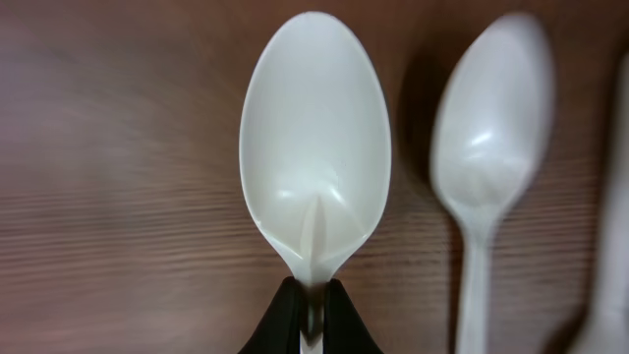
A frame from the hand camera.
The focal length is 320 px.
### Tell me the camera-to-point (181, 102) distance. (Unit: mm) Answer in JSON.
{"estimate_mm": 107}

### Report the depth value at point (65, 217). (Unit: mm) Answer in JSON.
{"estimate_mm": 114}

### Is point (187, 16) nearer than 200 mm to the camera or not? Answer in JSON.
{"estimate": true}

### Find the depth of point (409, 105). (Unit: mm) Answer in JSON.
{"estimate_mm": 107}

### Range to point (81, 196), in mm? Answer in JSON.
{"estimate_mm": 113}

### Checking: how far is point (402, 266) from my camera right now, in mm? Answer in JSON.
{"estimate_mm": 118}

